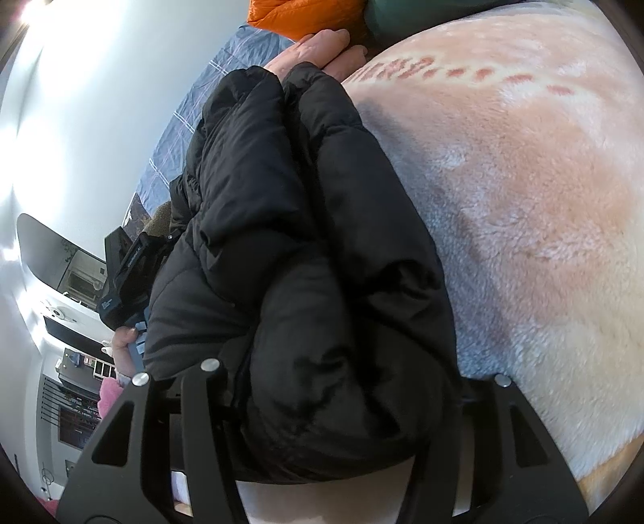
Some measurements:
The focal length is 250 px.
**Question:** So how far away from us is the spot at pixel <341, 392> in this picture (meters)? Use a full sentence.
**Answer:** In camera coordinates, the spot at pixel <341, 392> has a depth of 0.062 m.

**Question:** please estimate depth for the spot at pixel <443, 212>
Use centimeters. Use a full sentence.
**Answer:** From the viewpoint of this photo, the spot at pixel <443, 212> is 10.2 cm away.

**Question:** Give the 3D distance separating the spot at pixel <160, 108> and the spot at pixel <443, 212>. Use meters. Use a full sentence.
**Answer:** distance from the spot at pixel <160, 108> to the spot at pixel <443, 212> is roughly 1.471 m

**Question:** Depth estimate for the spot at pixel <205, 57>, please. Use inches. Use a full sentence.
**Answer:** From where the picture was taken, the spot at pixel <205, 57> is about 32.6 in away.

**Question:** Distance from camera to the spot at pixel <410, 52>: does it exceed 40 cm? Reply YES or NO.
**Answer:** NO

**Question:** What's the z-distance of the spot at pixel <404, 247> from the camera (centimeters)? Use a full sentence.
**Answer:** The camera sees the spot at pixel <404, 247> at a depth of 8.0 cm.

